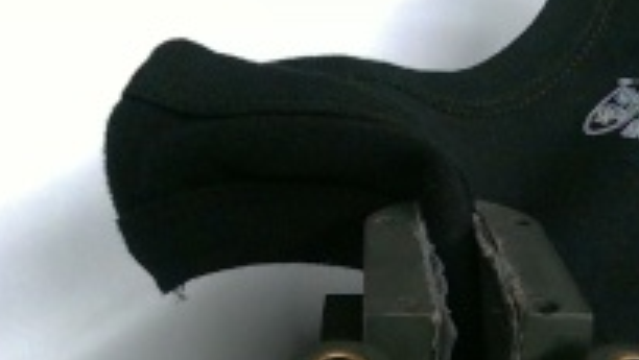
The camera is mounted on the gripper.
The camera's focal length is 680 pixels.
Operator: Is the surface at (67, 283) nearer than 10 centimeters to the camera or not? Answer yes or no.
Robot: No.
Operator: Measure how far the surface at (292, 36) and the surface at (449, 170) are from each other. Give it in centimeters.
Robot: About 15.1 centimeters.
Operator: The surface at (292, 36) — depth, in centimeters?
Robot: About 24.0 centimeters.
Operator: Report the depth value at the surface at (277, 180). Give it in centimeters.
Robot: About 10.8 centimeters.
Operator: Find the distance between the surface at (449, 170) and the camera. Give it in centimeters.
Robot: About 10.0 centimeters.
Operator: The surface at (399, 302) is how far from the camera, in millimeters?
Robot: About 78 millimeters.
